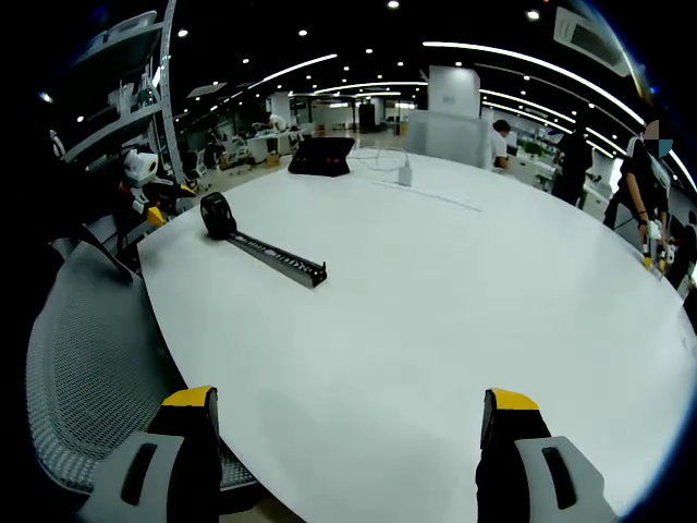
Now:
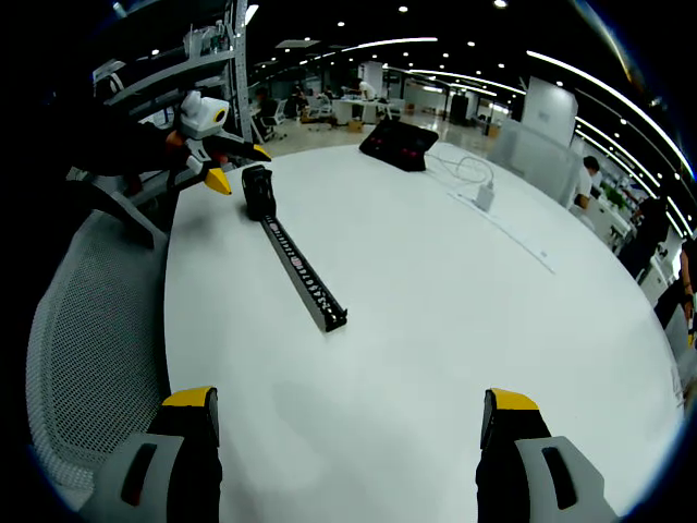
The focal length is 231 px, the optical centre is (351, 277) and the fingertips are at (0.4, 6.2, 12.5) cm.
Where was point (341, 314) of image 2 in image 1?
[320, 269]
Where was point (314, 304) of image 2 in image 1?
[296, 271]
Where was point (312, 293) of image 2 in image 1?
[292, 266]
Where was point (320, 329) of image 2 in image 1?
[307, 286]
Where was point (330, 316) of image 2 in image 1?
[312, 273]
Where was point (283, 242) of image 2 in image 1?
[252, 244]
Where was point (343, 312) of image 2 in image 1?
[322, 267]
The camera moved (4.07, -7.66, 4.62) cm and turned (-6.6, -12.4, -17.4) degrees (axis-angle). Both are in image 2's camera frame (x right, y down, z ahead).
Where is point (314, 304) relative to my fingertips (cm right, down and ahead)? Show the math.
Match in image 1: (296, 271)
Lens distortion: small
Corrected for the turn = (296, 271) rotated by (6.6, 12.4, 17.4) degrees = (354, 236)
Parallax in y = 236 - 304 = -68 px
Pixels from centre = 236 - 277 = -41 px
Depth = (focal length * move down - pixels from centre * move ahead) / parallax = (231 * (-7.66) - (-41) * 4.62) / (-68) = (-1769.46 - (-189.42)) / (-68) = -1580.04 / (-68) = 23.2 cm
Right of the camera = (x - centre x) * depth / focal length = (314 - 351) * 23.2 / 231 = -3.7 cm
Down from the camera = (y - centre y) * depth / focal length = (304 - 277) * 23.2 / 231 = 2.7 cm
Offset = (right, down, depth) - fingertips = (-3.7, 2.7, 23.2) - (0.4, 6.2, 12.5) = (-4.1, -3.5, 10.7) cm
Would the fingertips close on that exact spot? no
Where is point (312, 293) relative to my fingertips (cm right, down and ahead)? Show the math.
Match in image 1: (292, 266)
Lens distortion: small
Corrected for the turn = (292, 266) rotated by (6.6, 12.4, 17.4) degrees = (352, 231)
Parallax in y = 231 - 293 = -62 px
Pixels from centre = 231 - 277 = -46 px
Depth = (focal length * move down - pixels from centre * move ahead) / parallax = (231 * (-7.66) - (-46) * 4.62) / (-62) = (-1769.46 - (-212.52)) / (-62) = -1556.94 / (-62) = 25.1 cm
Right of the camera: about -4.4 cm
Down from the camera: about 1.8 cm
Offset = (right, down, depth) - fingertips = (-4.4, 1.8, 25.1) - (0.4, 6.2, 12.5) = (-4.8, -4.4, 12.6) cm
Would the fingertips close on that exact spot? no
